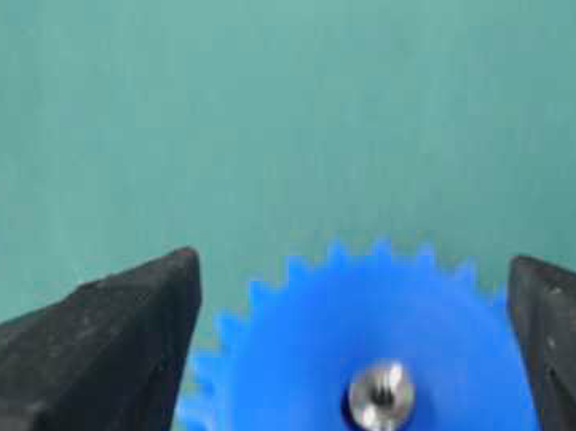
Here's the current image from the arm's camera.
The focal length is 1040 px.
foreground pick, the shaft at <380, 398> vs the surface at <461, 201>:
the shaft at <380, 398>
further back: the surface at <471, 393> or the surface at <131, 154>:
the surface at <131, 154>
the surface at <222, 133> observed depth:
26.5cm
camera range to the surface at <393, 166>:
25.8cm
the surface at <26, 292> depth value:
24.9cm
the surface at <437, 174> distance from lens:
25.7cm
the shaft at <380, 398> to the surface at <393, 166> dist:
8.6cm
